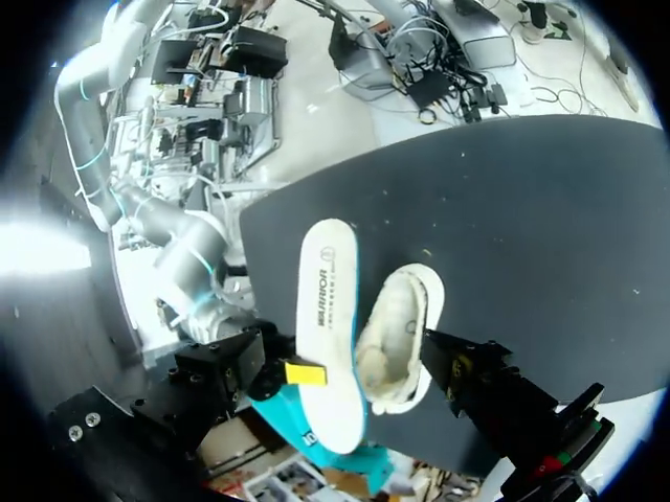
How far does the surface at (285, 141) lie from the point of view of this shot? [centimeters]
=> 157.0
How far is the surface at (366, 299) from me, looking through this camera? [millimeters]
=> 369
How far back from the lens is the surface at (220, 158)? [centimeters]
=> 263.4
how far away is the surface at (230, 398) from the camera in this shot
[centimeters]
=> 6.4
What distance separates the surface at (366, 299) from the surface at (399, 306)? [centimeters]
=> 7.5
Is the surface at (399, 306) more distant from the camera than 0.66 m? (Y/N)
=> N
